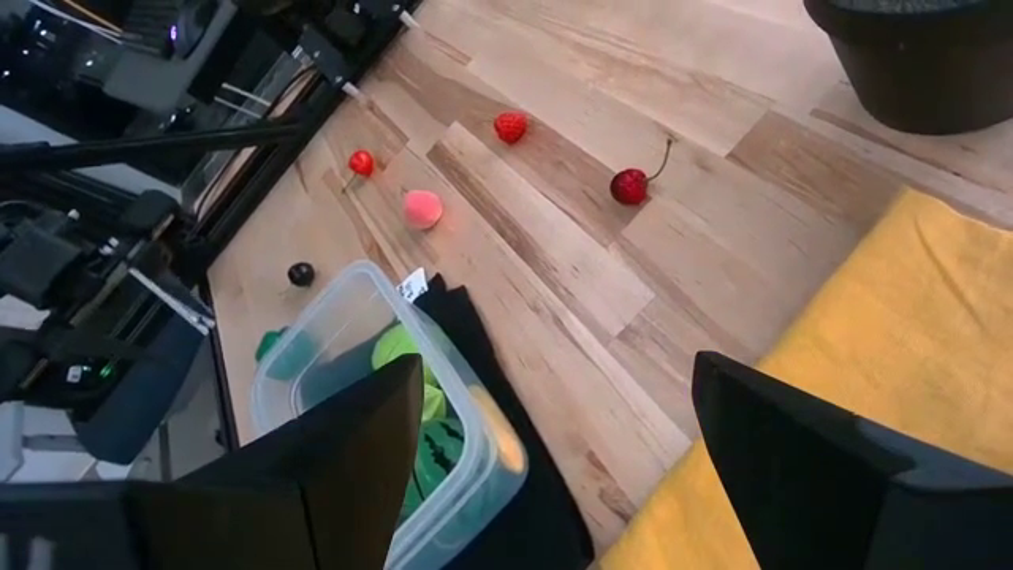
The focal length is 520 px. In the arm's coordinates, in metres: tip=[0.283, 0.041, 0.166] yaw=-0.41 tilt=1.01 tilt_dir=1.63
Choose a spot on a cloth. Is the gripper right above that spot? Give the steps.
Cloth: pixel (895, 345)
Going straight down, the gripper lands at: (765, 475)
Error right in the picture ~ 0.065 m
Error up in the picture ~ 0.046 m
Picture right, in the arm's axes = (cos(yaw), sin(yaw)) = (cos(-0.41), sin(-0.41)) = (0.917, -0.399)
Picture up, in the arm's axes = (-sin(yaw), cos(yaw)) = (0.399, 0.917)
Move = error right * picture right + error up * picture up = 0.065 * (0.917, -0.399) + 0.046 * (0.399, 0.917) = (0.078, 0.016) m
Target = tip + move = (0.283, 0.041) + (0.078, 0.016) = (0.361, 0.057) m
Length of the move = sqrt(0.078**2 + 0.016**2) = 0.080 m
Lined up (within 0.02 m)? 0.080 >= 0.02, so no
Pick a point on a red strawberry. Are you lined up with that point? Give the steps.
Red strawberry: pixel (512, 121)
Going straight down, the gripper lands at: (765, 475)
Error right in the picture ~ -0.124 m
Error up in the picture ~ 0.274 m
Picture right, in the arm's axes = (cos(yaw), sin(yaw)) = (cos(-0.41), sin(-0.41)) = (0.917, -0.399)
Picture up, in the arm's axes = (-sin(yaw), cos(yaw)) = (0.399, 0.917)
Move = error right * picture right + error up * picture up = -0.124 * (0.917, -0.399) + 0.274 * (0.399, 0.917) = (-0.004, 0.301) m
Target = tip + move = (0.283, 0.041) + (-0.004, 0.301) = (0.279, 0.342) m
Length of the move = sqrt((-0.004)**2 + 0.301**2) = 0.301 m
Lined up (within 0.02 m)? 0.301 >= 0.02, so no
